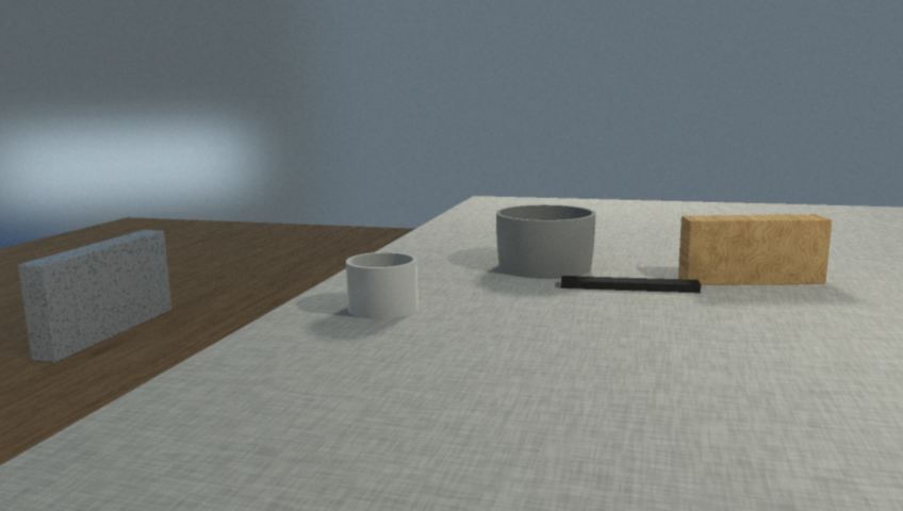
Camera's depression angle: 13 deg
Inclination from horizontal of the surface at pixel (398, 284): 90 deg
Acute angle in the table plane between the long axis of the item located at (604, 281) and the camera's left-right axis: 10 deg
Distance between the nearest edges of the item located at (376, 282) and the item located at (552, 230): 13.6 cm
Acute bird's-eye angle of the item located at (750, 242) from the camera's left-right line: 1 deg
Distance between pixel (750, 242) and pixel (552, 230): 19.1 cm
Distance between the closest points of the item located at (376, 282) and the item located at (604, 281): 14.8 cm
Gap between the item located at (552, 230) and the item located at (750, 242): 8.7 cm
